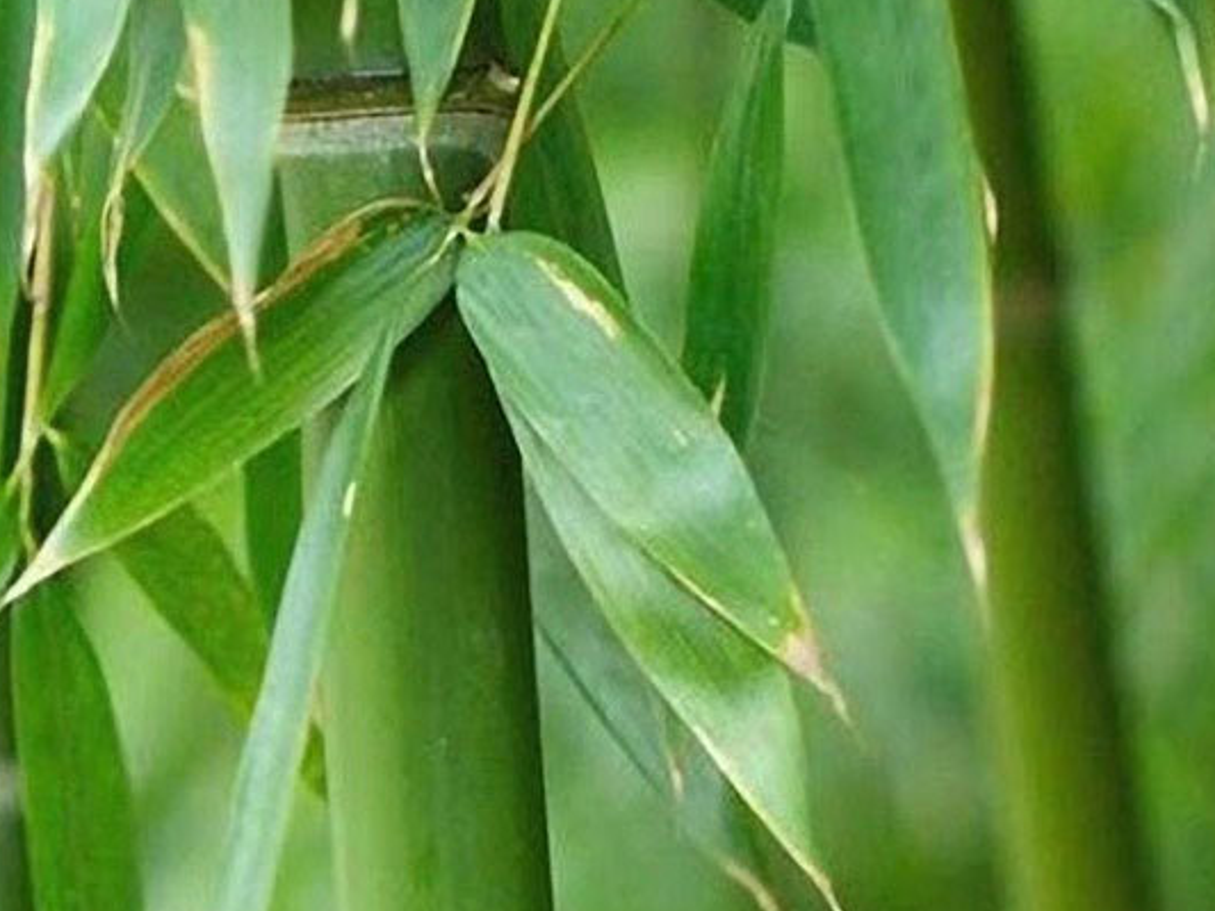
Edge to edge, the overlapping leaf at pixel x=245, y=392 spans 1.8 cm.
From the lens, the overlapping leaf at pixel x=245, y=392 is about 76.2 cm away.
